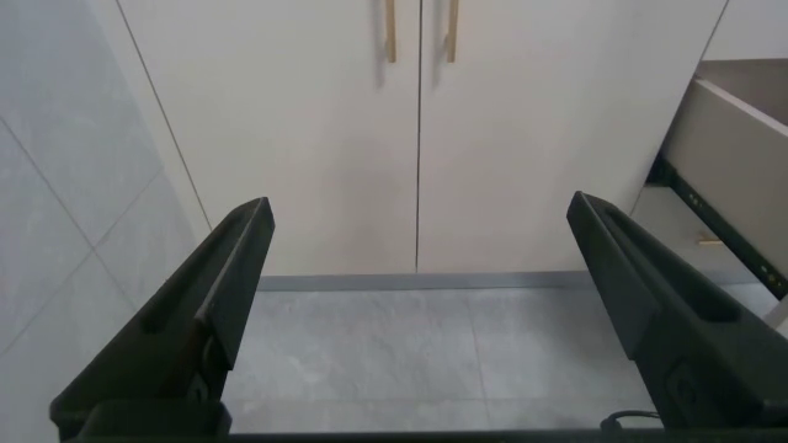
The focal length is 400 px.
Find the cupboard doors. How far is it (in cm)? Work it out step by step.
Pixel: (406, 123)
Endpoints: (175, 137), (416, 137)
Apparent size = 416 - 175 = 241 px
Real size ~ 39.2 cm
Distance = focal length * real size / apparent size = 400 * 39.2 / 241 = 65.1 cm
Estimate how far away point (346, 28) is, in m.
0.546
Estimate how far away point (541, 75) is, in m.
0.596
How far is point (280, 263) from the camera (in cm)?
84.7
